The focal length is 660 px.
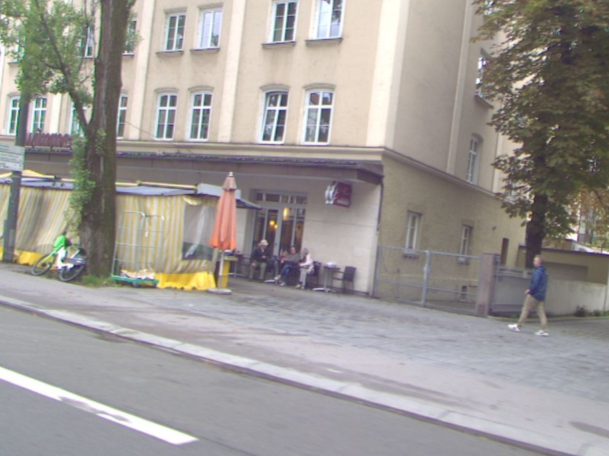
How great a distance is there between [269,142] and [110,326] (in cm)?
1284

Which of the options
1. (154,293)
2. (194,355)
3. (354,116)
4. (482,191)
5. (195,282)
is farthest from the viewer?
(482,191)

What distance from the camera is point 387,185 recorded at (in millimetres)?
19599

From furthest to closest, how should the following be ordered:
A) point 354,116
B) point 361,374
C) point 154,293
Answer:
point 354,116 → point 154,293 → point 361,374

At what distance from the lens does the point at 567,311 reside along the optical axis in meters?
23.1

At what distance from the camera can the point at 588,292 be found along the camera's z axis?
25306 millimetres

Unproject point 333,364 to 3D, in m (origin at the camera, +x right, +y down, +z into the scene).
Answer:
(0.39, 1.74, 8.59)

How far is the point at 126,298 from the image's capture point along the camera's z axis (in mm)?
12871

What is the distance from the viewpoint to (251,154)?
22306 mm

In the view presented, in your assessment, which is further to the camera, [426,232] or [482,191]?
[482,191]

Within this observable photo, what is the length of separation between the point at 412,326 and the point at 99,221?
297 inches

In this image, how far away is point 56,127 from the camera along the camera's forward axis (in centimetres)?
2860

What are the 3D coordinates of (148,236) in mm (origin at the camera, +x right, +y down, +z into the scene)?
(-3624, 209, 15753)

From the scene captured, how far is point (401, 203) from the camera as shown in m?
20.5

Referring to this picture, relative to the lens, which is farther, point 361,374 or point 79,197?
point 79,197

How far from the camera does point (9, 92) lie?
30956 millimetres

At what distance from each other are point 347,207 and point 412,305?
3.61 metres

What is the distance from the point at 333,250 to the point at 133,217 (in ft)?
21.2

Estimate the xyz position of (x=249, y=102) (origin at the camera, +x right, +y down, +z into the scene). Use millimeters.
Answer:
(-1828, -4041, 22565)

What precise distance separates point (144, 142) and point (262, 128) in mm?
5447

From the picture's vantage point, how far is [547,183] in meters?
19.1

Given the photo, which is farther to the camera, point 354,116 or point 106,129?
point 354,116

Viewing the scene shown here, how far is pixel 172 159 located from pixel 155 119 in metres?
3.58
